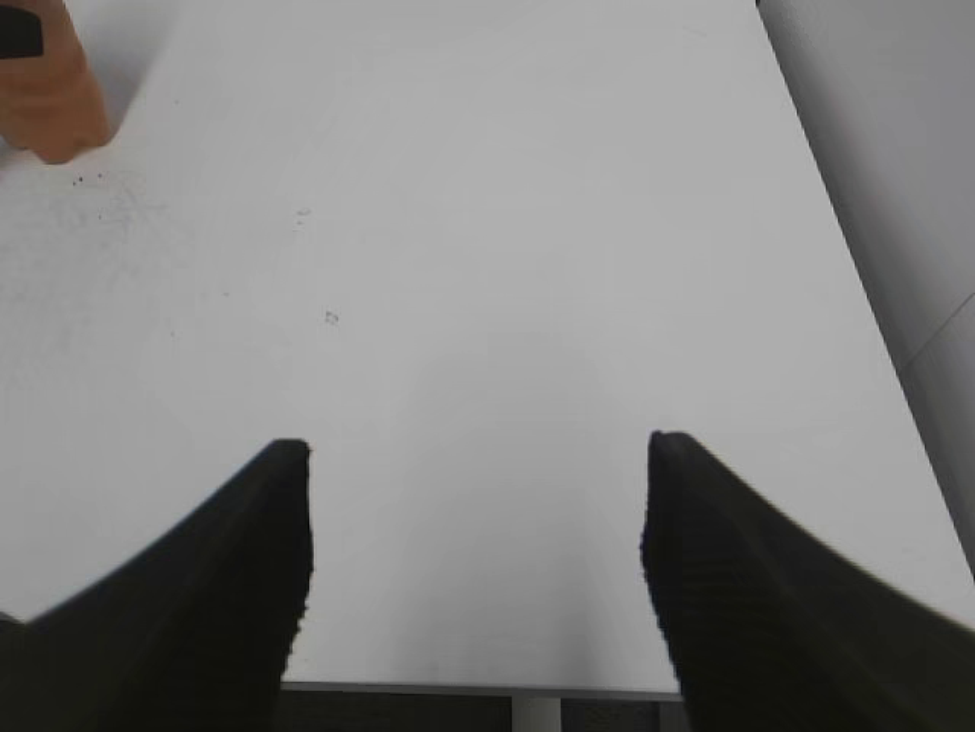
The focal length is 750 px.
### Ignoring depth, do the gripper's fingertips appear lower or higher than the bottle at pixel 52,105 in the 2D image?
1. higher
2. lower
2.

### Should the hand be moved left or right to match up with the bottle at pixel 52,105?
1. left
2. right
1.

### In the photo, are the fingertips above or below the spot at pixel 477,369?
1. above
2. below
2.

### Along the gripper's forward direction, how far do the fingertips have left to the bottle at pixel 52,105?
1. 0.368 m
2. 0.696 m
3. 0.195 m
1.

